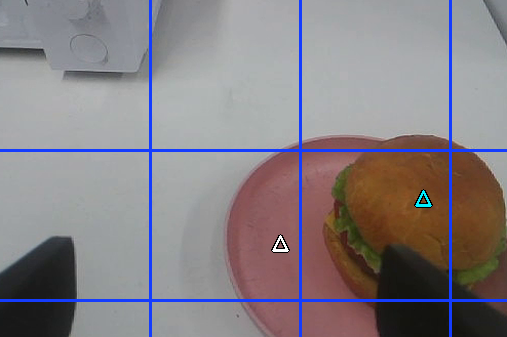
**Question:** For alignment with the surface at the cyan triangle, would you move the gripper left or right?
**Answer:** Right.

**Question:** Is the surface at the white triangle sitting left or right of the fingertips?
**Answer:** Right.

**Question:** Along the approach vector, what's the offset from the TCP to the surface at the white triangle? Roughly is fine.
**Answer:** 234 mm.

